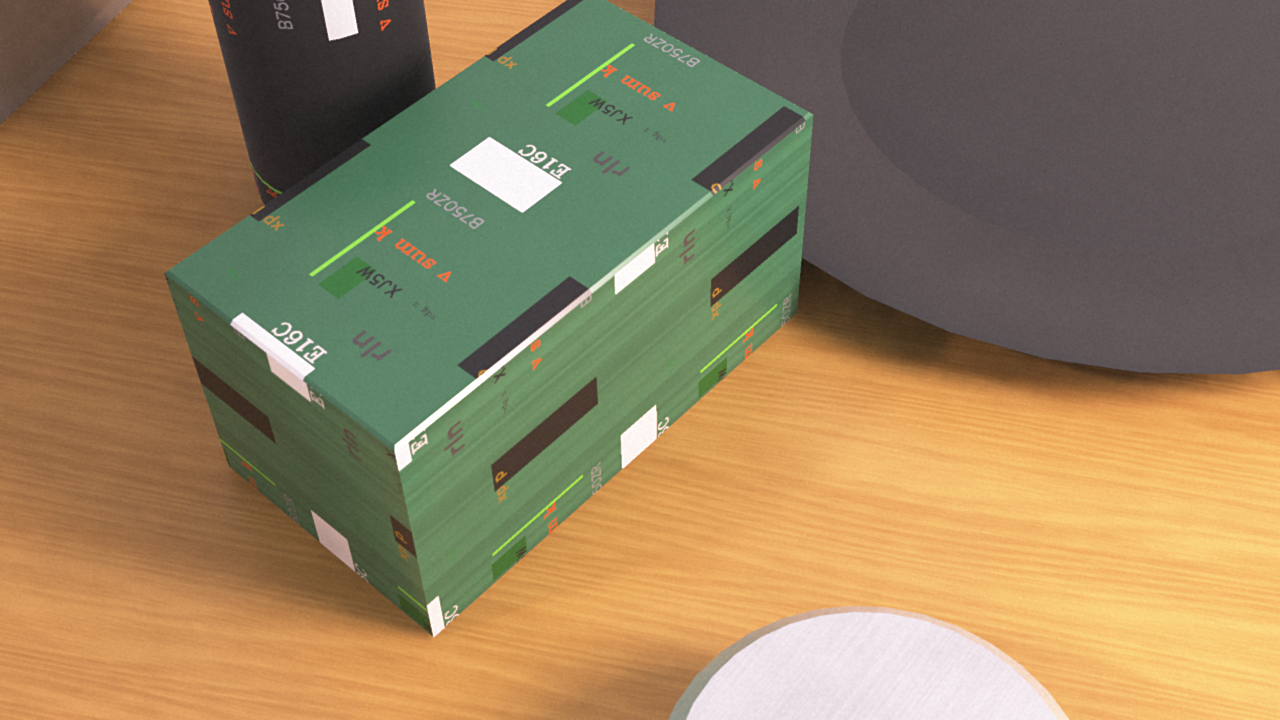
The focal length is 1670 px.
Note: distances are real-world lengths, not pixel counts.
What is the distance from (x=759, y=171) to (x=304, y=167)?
127 mm

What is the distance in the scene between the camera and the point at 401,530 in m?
0.35

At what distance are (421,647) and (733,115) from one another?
14.0cm

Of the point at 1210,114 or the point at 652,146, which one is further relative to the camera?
the point at 1210,114

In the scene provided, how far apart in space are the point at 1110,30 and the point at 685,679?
256 millimetres

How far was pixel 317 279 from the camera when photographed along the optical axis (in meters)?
0.35

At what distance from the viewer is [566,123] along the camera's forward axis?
0.38 meters

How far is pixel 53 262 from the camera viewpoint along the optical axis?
1.487ft

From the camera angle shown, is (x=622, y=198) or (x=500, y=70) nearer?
(x=622, y=198)

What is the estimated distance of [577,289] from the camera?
348mm

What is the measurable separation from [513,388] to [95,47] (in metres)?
0.24

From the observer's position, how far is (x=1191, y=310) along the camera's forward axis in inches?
16.48

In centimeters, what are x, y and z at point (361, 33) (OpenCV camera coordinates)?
(-6.8, -7.9, 40.5)

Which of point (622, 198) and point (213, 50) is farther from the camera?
point (213, 50)

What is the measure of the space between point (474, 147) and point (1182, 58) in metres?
0.23

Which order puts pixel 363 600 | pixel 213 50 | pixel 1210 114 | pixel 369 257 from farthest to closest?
pixel 213 50 → pixel 1210 114 → pixel 363 600 → pixel 369 257

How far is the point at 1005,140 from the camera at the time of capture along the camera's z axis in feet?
1.55

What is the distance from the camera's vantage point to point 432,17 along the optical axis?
52.0 cm

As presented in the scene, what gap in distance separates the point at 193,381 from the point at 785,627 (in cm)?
17.6

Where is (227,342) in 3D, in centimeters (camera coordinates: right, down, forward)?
(-8.7, -0.4, 35.2)

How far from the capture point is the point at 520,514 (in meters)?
0.38

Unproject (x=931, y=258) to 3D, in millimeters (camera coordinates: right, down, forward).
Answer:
(75, -26, 432)

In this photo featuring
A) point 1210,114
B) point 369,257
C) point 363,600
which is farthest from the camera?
point 1210,114
